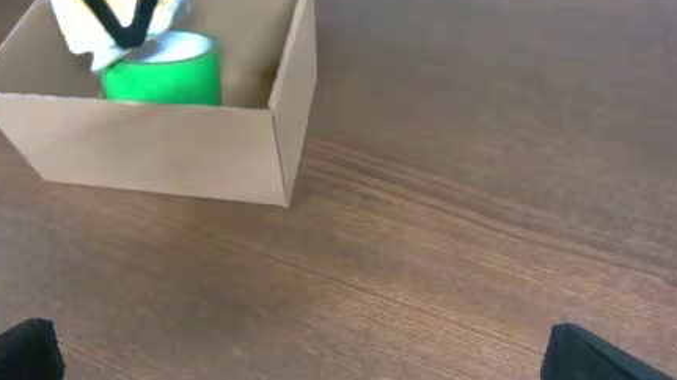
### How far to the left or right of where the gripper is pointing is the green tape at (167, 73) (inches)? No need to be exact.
Left: 4 in

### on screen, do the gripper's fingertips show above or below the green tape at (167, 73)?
Below

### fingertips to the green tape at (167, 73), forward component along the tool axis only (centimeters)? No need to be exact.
26 cm

